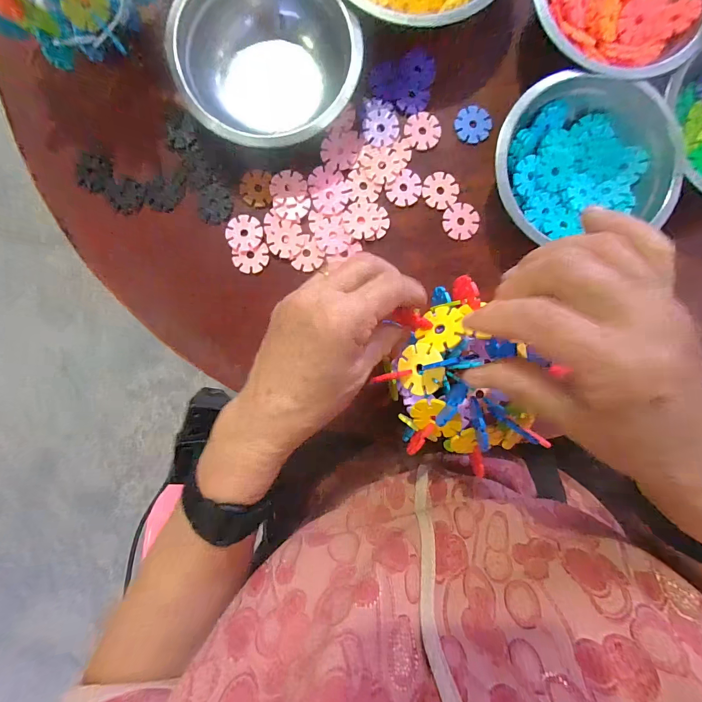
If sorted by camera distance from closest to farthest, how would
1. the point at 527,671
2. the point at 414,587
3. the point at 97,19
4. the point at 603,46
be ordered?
the point at 527,671
the point at 414,587
the point at 97,19
the point at 603,46

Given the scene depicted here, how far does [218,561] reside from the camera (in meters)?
0.217

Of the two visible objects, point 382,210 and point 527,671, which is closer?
point 527,671

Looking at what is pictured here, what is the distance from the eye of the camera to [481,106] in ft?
1.030

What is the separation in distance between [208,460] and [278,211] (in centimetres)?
21.4

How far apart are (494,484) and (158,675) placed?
24.5 centimetres

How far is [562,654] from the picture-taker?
0.162 meters

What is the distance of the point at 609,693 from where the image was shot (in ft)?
0.495

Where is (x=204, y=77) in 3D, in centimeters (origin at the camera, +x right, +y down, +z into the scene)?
(-11.8, -21.9, 28.5)

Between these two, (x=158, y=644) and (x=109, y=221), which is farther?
(x=109, y=221)

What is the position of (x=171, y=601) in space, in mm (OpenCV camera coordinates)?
(-104, 145, 206)

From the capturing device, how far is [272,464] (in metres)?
0.200

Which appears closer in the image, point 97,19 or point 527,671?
point 527,671

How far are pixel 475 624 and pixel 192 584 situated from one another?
0.519ft

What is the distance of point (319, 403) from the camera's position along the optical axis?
19.1cm

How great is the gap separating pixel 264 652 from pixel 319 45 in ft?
1.357

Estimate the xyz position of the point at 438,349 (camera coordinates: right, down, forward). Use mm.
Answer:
(53, -1, 216)

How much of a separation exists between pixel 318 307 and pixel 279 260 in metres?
0.149

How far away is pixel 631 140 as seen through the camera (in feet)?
0.975

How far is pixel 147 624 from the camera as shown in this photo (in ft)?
0.670

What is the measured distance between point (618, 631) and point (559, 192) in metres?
0.304

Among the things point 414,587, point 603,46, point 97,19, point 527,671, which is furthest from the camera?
point 603,46

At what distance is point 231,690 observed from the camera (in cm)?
15.9
